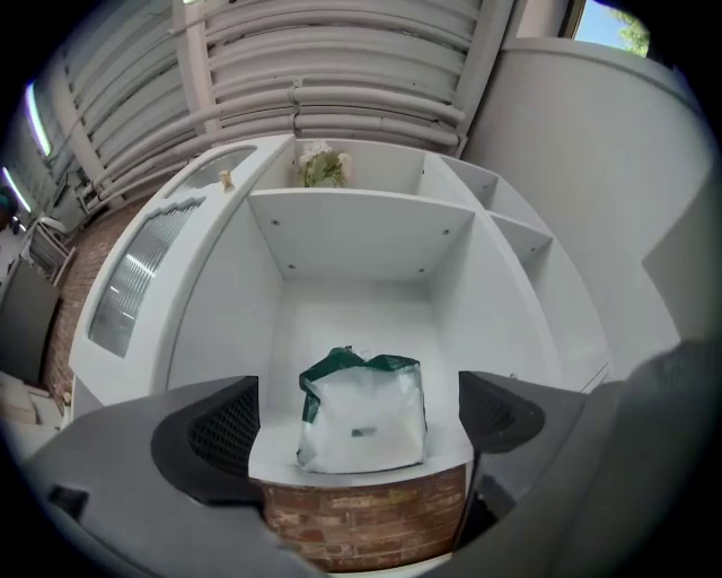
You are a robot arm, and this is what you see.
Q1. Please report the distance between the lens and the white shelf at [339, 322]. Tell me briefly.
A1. The white shelf at [339, 322] sits about 404mm away.

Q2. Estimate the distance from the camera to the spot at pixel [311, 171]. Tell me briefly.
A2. That's 380mm.

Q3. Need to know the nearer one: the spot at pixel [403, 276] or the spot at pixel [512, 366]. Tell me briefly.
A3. That's the spot at pixel [512, 366].

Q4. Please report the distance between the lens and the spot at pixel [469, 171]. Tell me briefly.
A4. The camera is 474mm from the spot at pixel [469, 171].

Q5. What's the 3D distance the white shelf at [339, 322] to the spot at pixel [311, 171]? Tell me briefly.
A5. Just about 394mm.

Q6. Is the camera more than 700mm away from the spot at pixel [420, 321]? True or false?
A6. False.

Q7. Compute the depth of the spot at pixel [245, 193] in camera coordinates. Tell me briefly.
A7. The spot at pixel [245, 193] sits about 232mm away.

